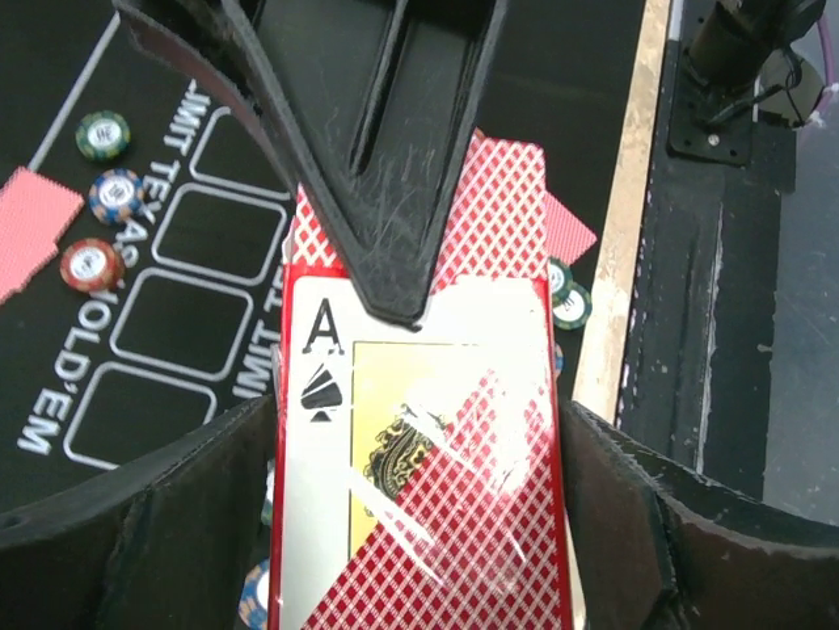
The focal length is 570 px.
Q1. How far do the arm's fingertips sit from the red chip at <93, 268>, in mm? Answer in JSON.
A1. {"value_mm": 378}

